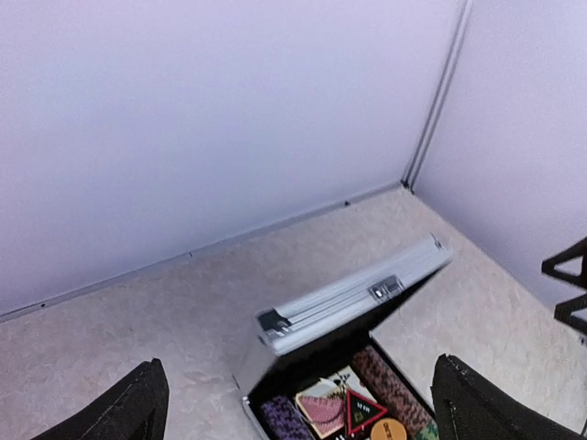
Pick the nearer of point (257, 60) and point (356, 184).
point (257, 60)
Quick sanity check: point (83, 357) more than 0.2m out from the camera? (yes/no)
Yes.
I want the one farther from the camera, point (558, 305) or point (270, 85).
point (270, 85)
Tell me how far into the scene point (288, 111) sits, measured from the camera. Measure in m.
0.508
